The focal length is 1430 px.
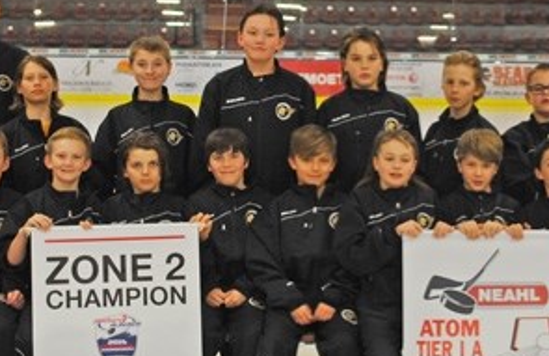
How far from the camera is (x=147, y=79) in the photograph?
5.77 metres

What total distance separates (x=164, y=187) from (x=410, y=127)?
1026mm

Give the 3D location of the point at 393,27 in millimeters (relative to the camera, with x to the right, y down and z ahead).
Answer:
(2251, -2848, 26992)

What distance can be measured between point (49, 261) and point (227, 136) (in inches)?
33.3

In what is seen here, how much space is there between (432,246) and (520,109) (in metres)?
20.8

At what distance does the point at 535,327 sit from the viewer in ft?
16.8

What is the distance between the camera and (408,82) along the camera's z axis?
2581 centimetres

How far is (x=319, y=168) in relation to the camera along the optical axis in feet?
17.7

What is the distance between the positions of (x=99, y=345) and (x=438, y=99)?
2063 cm

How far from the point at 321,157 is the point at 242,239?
1.41 feet

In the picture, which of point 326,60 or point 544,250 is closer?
point 544,250

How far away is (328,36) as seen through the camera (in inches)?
1003

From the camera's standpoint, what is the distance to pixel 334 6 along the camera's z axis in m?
26.6

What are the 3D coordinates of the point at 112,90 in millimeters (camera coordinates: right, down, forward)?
(-2906, -1570, 25690)

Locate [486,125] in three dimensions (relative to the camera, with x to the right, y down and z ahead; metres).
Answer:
(0.84, -0.21, 5.67)

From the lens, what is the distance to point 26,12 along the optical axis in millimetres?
26555

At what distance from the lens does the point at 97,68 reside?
25600 mm

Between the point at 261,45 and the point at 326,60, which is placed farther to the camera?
the point at 326,60

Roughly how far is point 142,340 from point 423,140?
1.58 meters

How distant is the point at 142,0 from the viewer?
27851 millimetres

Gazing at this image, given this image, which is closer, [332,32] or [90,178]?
[90,178]
